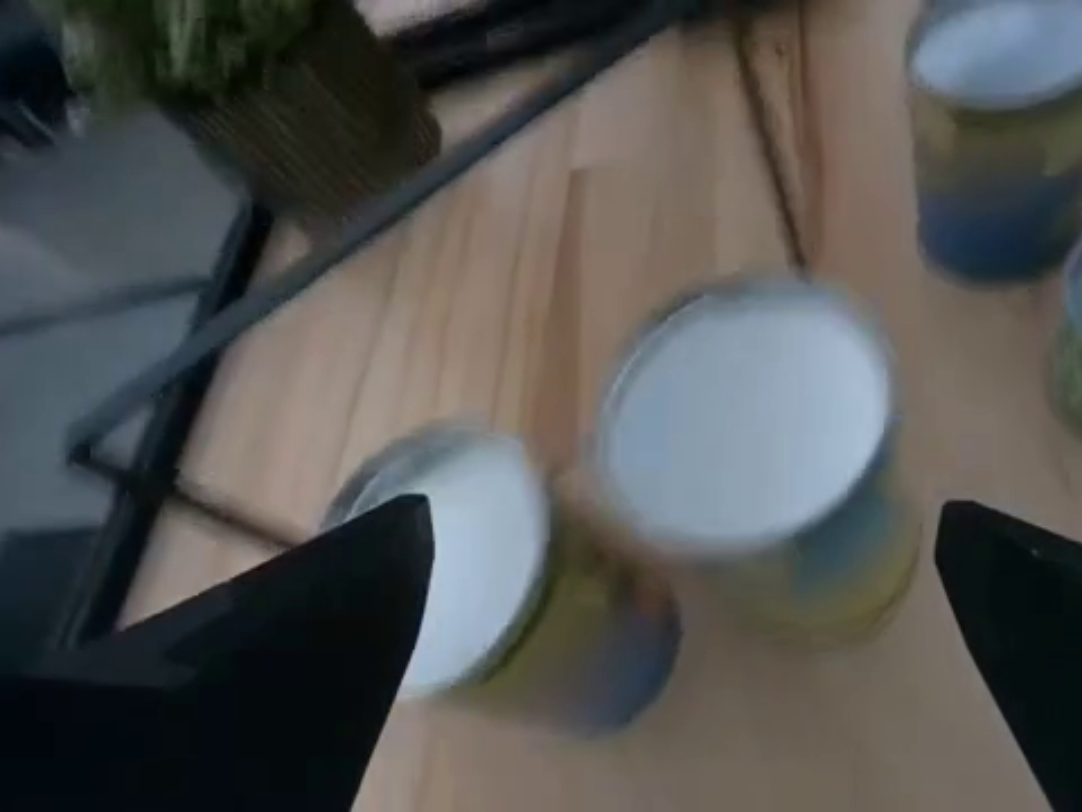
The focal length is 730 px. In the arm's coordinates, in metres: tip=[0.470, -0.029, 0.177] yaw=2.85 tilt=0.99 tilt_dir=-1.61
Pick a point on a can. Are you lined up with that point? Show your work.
Can: at (1015, 59)
Going straight down, the gripper lands at: (836, 714)
Gap right in the picture ≈ 0.094 m
Gap up in the picture ≈ 0.177 m
Picture right, in the arm's axes = (cos(yaw), sin(yaw)) = (cos(2.85), sin(2.85)) = (-0.958, 0.287)
Picture up, in the arm's axes = (-sin(yaw), cos(yaw)) = (-0.287, -0.958)
Move = gap right × picture right + gap up × picture up = 0.094 × (-0.958, 0.287) + 0.177 × (-0.287, -0.958) = (-0.141, -0.143) m
Target = tip + move = (0.470, -0.029) + (-0.141, -0.143) = (0.329, -0.172) m
Length of the move = √((-0.141)² + (-0.143)²) = 0.201 m
Lined up (within 0.02 m)? 0.201 ≥ 0.02, so no
